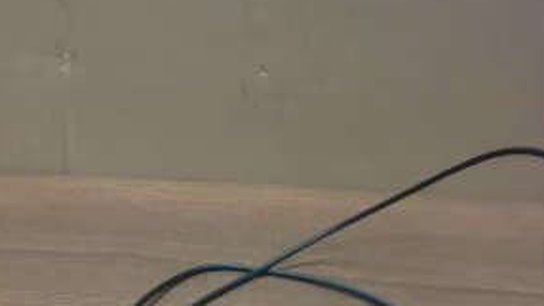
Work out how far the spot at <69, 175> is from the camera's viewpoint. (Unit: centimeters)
61.9 centimeters
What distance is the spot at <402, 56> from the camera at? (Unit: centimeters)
59.8 centimeters
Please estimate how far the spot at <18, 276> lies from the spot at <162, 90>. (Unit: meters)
0.236 meters
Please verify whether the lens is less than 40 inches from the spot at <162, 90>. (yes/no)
yes
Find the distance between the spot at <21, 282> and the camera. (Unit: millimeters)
433 millimeters
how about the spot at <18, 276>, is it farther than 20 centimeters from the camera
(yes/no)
yes
